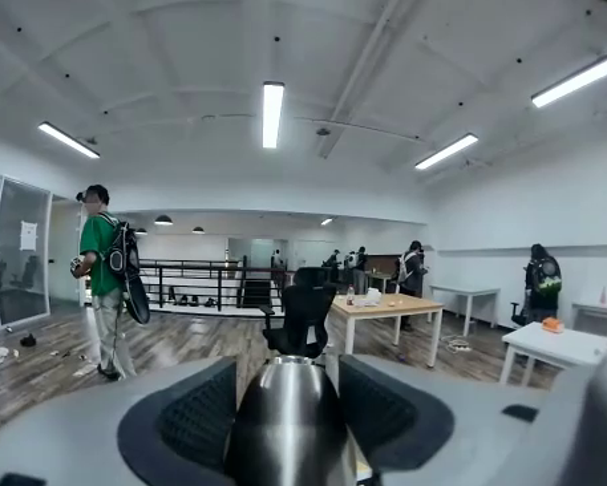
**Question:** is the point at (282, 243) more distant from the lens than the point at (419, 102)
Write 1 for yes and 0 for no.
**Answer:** 1

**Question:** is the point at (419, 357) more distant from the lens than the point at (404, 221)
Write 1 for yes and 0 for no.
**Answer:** 0

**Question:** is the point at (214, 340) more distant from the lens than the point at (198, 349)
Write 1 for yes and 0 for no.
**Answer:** 1

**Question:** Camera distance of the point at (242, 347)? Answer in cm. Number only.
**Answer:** 238

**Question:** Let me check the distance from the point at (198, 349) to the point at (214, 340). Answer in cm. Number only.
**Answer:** 35

